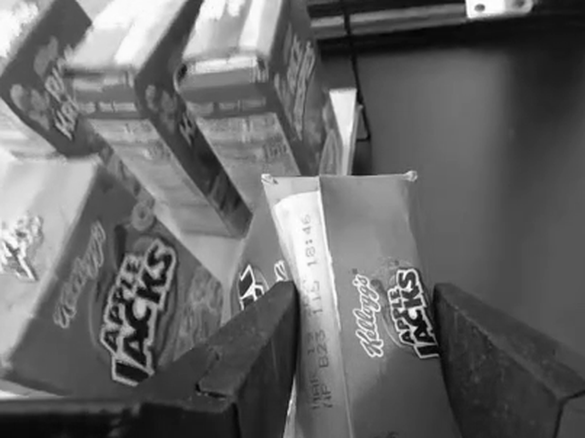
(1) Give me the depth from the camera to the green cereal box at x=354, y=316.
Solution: 9.2 centimeters
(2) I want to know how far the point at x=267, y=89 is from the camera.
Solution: 17.6 centimeters
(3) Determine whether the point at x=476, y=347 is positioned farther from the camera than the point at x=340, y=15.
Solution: no
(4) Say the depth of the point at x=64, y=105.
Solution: 25.2 centimeters
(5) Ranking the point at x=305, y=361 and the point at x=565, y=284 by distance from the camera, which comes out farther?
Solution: the point at x=565, y=284
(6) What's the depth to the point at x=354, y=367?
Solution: 8.8 centimeters
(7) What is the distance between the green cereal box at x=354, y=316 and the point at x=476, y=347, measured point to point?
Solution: 2.4 centimeters
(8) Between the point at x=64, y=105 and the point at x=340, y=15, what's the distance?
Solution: 27.7 centimeters
